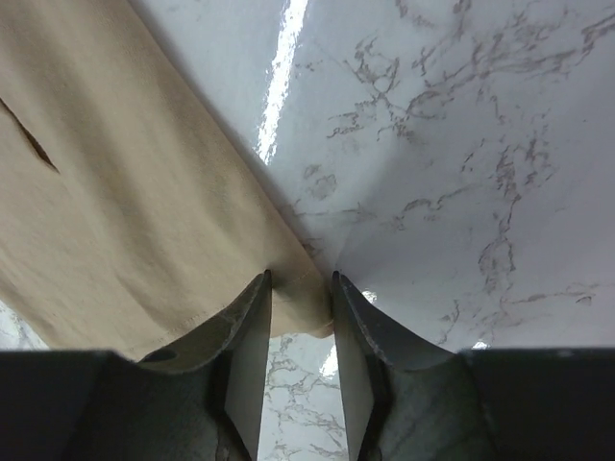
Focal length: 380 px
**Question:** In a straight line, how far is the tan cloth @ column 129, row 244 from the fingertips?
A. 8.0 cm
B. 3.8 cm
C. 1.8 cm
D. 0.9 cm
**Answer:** A

